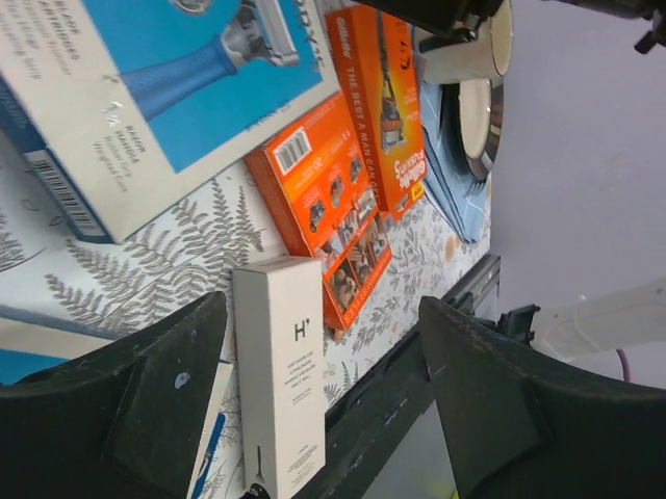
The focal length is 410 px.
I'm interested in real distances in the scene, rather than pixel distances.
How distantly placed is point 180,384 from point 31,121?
0.109 metres

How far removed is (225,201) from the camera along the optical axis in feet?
0.850

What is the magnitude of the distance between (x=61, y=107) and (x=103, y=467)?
0.133 metres

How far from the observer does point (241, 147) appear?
8.54 inches

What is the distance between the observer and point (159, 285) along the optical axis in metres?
0.227

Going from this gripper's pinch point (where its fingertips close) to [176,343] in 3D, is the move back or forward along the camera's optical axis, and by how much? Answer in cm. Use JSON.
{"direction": "back", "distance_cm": 4.8}

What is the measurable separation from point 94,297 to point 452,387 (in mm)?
173

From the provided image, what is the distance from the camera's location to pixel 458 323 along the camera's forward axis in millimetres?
110

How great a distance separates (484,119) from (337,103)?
1.427 ft

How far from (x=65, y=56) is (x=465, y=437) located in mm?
180

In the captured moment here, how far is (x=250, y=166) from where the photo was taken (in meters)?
0.266

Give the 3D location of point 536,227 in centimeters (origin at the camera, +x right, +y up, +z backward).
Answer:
(41.6, 5.1, -79.7)

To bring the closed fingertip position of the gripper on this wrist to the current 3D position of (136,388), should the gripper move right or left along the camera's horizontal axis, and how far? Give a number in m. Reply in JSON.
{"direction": "left", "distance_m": 0.036}

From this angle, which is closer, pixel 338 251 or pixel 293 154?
pixel 293 154

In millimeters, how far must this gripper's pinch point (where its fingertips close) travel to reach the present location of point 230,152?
105

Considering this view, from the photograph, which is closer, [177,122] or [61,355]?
[61,355]

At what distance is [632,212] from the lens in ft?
2.297

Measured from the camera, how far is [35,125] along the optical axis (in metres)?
0.141

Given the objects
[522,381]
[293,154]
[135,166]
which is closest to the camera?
[522,381]

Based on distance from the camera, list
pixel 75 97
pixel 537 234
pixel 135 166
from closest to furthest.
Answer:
pixel 75 97 < pixel 135 166 < pixel 537 234

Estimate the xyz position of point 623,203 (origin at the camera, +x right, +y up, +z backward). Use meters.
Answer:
(0.521, 0.087, -0.703)

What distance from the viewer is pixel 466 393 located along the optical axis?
0.321 feet

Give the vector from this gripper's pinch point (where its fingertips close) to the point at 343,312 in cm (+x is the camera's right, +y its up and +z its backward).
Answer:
(1.7, -3.1, -19.0)

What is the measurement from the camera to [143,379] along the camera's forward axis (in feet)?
0.271

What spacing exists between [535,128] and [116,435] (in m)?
0.836

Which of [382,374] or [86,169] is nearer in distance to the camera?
[86,169]

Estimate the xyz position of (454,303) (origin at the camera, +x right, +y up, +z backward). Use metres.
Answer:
(0.212, -0.081, -0.667)
